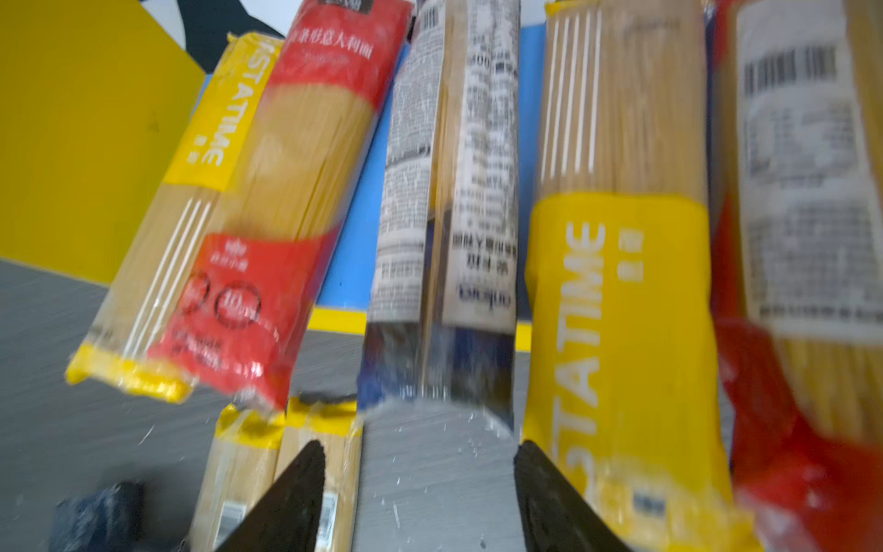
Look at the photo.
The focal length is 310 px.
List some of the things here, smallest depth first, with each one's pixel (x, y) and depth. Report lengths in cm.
yellow spaghetti package: [622, 397]; 11.2 cm
dark blue spaghetti package: [441, 325]; 14.3 cm
red spaghetti package: [237, 326]; 15.6 cm
yellow spaghetti package: [139, 304]; 18.7 cm
yellow spaghetti package: [336, 427]; 29.0 cm
yellow spaghetti package: [243, 455]; 30.1 cm

